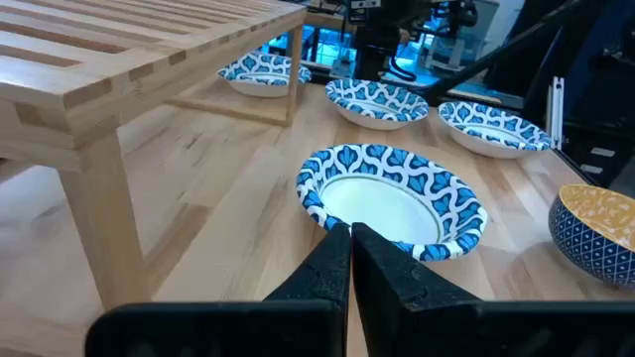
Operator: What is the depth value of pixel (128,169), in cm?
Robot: 35.9
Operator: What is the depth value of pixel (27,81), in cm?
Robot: 9.8
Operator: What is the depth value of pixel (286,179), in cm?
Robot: 39.3
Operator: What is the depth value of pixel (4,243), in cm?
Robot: 24.9
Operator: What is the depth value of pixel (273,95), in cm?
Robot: 61.7
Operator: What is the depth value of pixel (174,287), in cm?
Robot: 24.3
